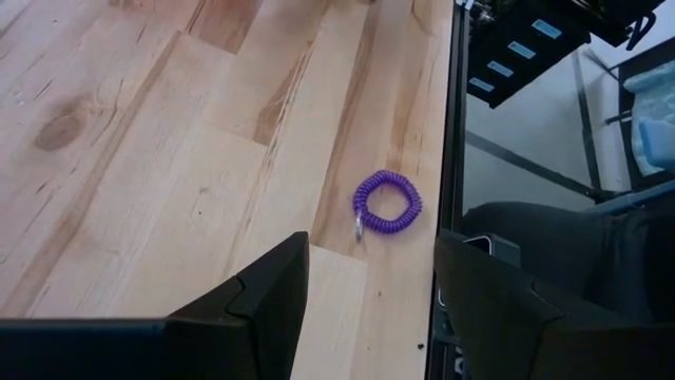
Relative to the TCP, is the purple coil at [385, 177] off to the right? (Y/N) Y
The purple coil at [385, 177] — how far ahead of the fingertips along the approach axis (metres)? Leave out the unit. 0.145
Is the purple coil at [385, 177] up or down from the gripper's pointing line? down
